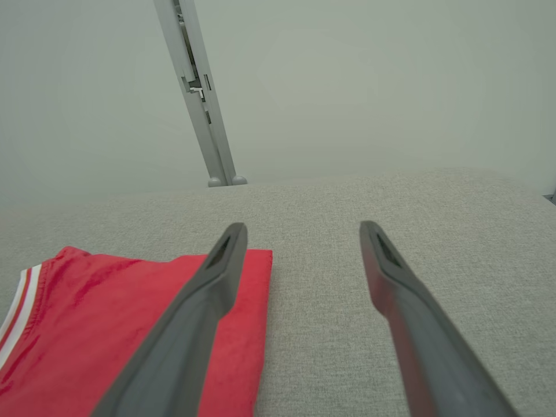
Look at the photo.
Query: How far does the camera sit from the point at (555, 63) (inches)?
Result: Estimated at 23.3 inches.
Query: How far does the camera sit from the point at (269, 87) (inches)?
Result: Estimated at 26.1 inches.
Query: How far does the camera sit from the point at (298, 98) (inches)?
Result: Estimated at 26.5 inches.
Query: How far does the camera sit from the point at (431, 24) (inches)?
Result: Estimated at 22.6 inches.
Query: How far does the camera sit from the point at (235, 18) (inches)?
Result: Estimated at 23.4 inches.
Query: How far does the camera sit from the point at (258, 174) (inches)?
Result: Estimated at 31.2 inches.
